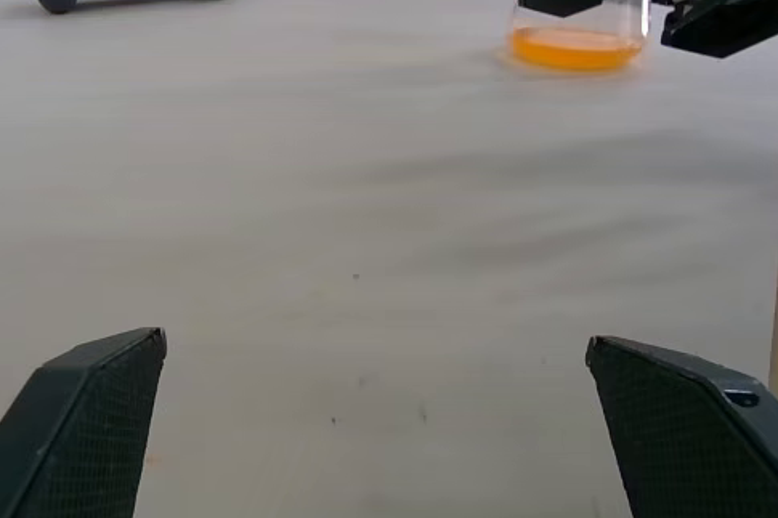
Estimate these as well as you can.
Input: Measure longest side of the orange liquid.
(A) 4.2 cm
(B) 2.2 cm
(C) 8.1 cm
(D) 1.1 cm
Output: (C) 8.1 cm
